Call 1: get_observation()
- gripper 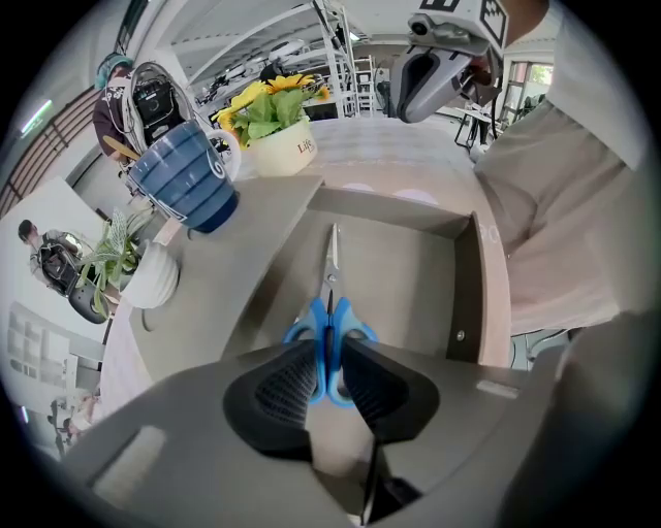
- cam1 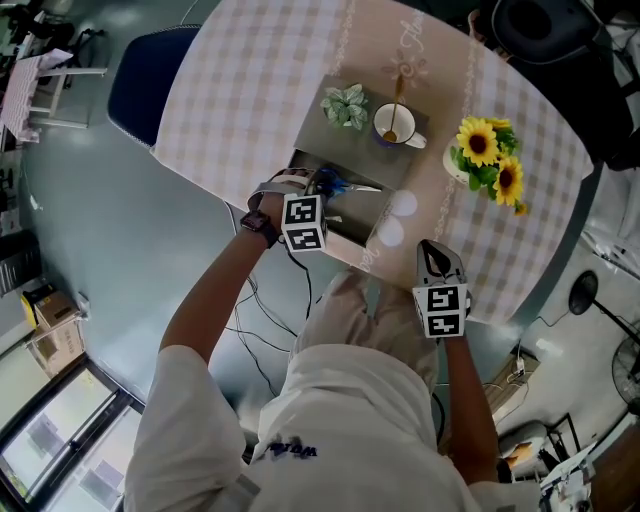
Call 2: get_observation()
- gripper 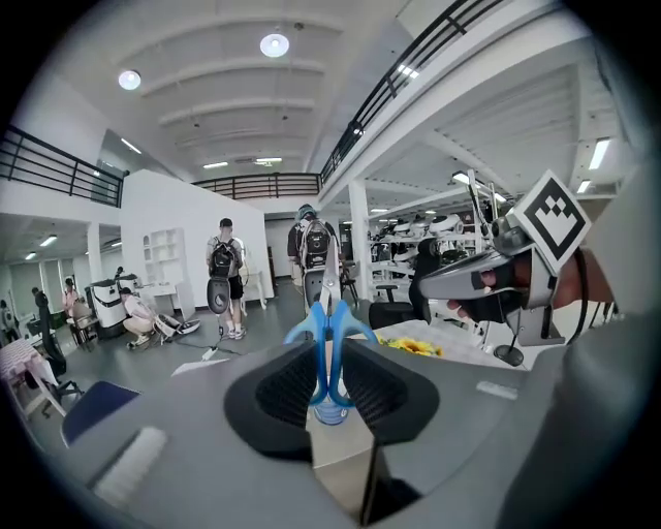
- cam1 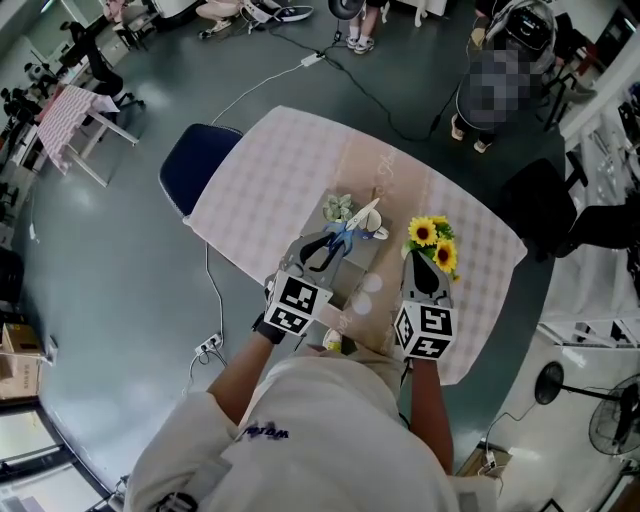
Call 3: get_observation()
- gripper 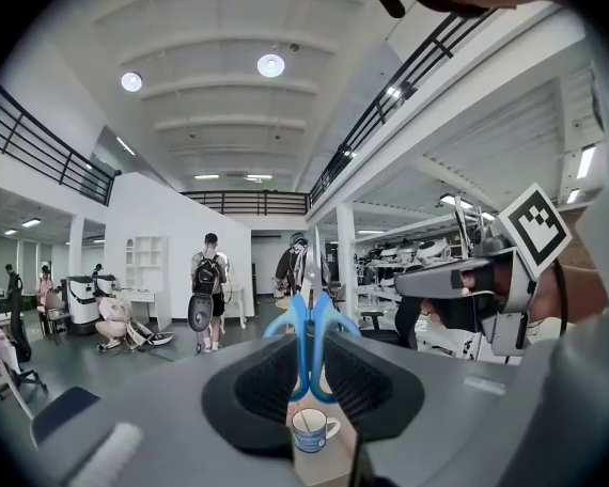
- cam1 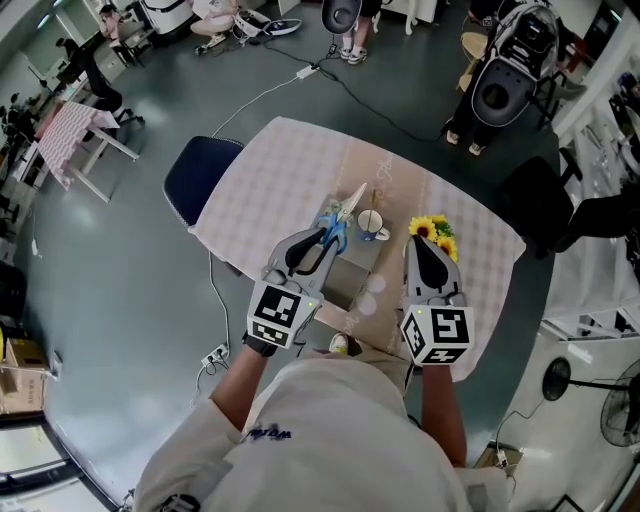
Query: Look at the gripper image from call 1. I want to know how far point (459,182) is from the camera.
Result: 7 in
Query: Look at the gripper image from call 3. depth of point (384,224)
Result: 215 in
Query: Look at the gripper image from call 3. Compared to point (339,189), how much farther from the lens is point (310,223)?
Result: 81 in
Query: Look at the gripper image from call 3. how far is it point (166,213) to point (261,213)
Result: 109 in
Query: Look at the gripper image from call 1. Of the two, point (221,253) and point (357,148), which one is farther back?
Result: point (357,148)
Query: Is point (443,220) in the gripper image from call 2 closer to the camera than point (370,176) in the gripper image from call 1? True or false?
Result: false
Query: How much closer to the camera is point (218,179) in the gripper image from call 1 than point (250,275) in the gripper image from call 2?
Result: 110 in
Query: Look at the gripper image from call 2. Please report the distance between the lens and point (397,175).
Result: 125 in
